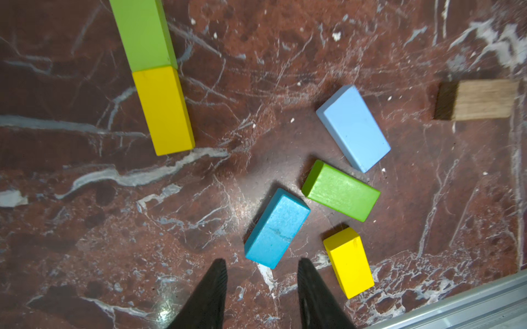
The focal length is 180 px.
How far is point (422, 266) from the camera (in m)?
0.206
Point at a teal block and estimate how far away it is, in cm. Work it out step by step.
Pixel: (276, 228)
Opposite edges: (256, 262), (296, 197)
Apparent span = √((296 - 256)² + (262 - 197)²) = 76 px
Real span ≈ 6.2 cm
Distance from the camera = focal length × real span / apparent span = 180 × 6.2 / 76 = 14.7 cm
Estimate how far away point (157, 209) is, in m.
0.147
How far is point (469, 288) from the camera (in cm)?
22.8
